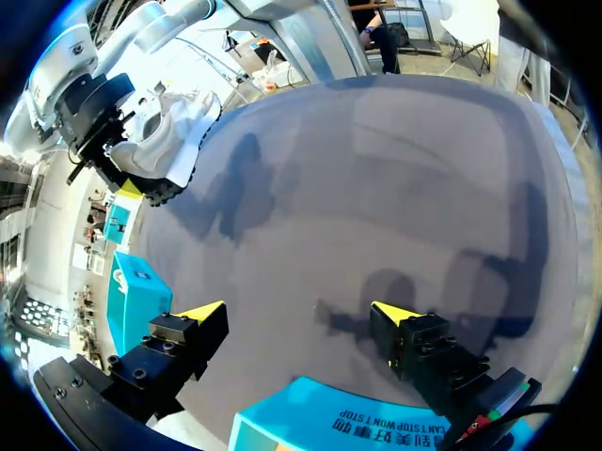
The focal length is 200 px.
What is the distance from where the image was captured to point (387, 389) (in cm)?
18.2

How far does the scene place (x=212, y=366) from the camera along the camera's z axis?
1.043 feet

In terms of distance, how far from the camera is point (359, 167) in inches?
12.03

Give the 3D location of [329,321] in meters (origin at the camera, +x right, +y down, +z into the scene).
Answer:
(0.042, 0.127, 0.253)

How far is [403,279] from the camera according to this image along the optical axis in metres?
0.226

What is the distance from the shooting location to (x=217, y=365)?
31.2 centimetres

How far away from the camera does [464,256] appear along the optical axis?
19.3 centimetres

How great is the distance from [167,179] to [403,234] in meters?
0.325

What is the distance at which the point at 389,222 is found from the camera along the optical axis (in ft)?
0.846

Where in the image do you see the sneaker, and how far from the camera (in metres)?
(161,132), 0.192 metres

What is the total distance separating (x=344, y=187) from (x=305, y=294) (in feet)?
0.581

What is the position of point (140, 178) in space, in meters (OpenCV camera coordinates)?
(-0.206, -0.068, 0.191)

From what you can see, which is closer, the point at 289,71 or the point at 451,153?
the point at 451,153

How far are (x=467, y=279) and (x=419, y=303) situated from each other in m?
0.075

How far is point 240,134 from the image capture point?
0.514 m

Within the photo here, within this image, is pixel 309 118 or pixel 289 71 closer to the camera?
pixel 309 118

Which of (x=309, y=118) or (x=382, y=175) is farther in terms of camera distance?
(x=309, y=118)

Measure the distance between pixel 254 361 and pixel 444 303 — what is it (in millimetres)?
307
